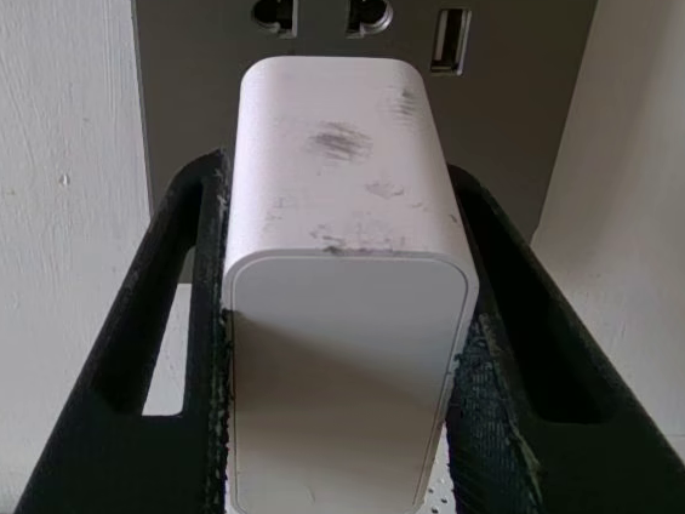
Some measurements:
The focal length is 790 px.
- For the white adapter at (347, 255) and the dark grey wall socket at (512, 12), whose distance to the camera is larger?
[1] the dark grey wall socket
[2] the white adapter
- 1
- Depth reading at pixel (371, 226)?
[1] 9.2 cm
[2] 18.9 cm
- 1
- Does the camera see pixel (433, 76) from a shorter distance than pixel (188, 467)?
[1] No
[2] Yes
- 1
